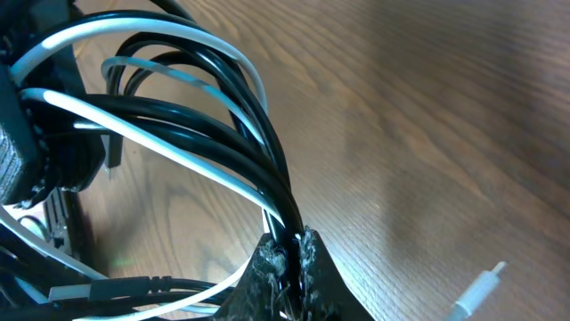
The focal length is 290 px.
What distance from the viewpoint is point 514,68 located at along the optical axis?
21.7cm

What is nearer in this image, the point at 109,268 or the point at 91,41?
the point at 109,268

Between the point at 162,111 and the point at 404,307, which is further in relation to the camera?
the point at 404,307

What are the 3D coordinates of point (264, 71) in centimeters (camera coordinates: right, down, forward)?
(-2.2, -10.8, 35.7)

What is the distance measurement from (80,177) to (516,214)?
9.52 inches

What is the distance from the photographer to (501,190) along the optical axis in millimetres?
199

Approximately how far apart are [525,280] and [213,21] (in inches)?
18.76

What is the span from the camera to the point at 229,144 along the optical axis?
0.287ft

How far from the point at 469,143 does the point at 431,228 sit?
71 mm

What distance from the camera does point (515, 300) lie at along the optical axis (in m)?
0.179

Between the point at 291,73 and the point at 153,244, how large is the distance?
27.3 centimetres

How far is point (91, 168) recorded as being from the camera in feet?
0.266

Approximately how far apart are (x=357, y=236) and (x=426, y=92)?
0.447 feet

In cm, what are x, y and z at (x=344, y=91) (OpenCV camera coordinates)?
(6.2, -6.8, 28.9)

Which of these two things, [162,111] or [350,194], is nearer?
[162,111]

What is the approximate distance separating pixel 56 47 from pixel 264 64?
0.987 ft

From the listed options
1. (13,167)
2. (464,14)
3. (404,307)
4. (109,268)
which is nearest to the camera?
(13,167)

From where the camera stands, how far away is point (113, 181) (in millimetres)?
462

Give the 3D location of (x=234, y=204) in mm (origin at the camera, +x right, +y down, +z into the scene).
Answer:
(-52, 50, 318)

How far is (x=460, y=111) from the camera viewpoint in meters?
0.227

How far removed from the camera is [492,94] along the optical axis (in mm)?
220

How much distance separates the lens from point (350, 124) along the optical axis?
0.901 ft

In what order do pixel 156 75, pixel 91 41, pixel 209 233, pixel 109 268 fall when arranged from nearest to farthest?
1. pixel 209 233
2. pixel 109 268
3. pixel 156 75
4. pixel 91 41
